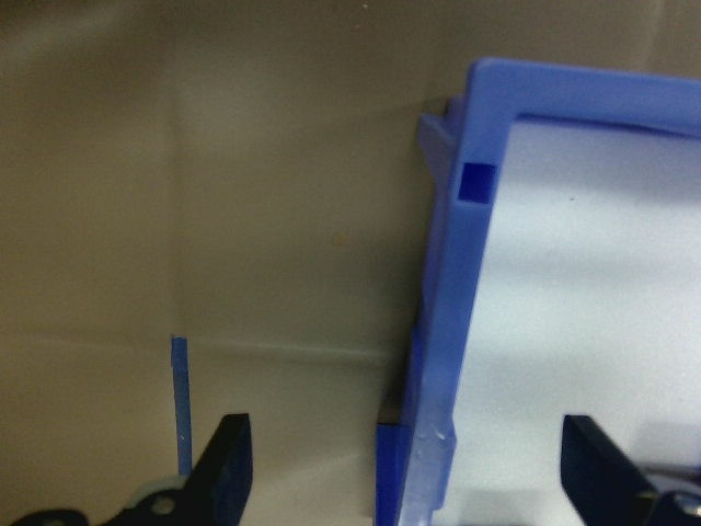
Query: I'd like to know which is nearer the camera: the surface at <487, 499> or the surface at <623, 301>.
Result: surface at <623, 301>
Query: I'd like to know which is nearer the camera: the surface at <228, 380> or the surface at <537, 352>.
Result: surface at <537, 352>
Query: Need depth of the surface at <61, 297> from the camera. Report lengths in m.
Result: 0.300
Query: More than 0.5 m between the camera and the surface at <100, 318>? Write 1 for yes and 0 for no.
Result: 0
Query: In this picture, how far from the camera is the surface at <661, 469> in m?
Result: 0.289
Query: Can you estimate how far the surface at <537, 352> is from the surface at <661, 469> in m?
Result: 0.110
